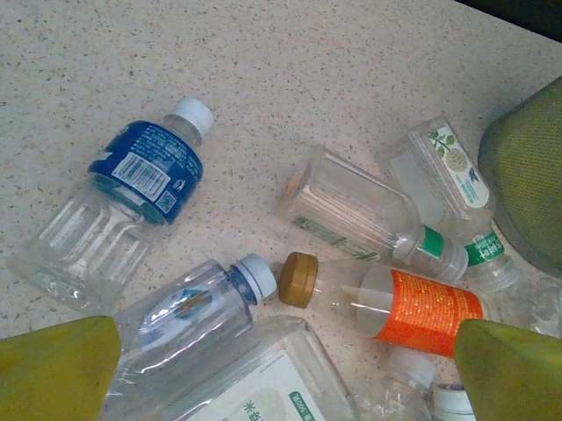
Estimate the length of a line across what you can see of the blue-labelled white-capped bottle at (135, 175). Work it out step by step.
Physical size ≈ 16.5 cm
Edge pixels: (52, 298), (189, 98)
Size in pixels = √((189 - 52)² + (298 - 98)²) = 242 px
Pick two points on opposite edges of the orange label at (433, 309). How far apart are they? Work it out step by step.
Physical size ≈ 5.1 cm
Edge pixels: (422, 350), (440, 284)
Size in pixels = √((440 - 422)² + (350 - 284)²) = 68 px
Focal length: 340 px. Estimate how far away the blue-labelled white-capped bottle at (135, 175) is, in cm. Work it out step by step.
Depth = focal length × physical size / size in pixels = 340 × 16.5 / 242 = 23.2 cm
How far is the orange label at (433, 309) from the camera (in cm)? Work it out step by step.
Depth = focal length × physical size / size in pixels = 340 × 5.1 / 68 = 25.5 cm
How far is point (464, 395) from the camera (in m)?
0.252
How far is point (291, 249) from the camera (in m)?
0.290
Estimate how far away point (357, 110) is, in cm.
35.6
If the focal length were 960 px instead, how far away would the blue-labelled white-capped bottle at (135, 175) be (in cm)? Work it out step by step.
Depth = focal length × physical size / size in pixels = 960 × 16.5 / 242 = 65.5 cm
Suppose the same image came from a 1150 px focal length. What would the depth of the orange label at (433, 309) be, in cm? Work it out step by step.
Depth = focal length × physical size / size in pixels = 1150 × 5.1 / 68 = 86.2 cm
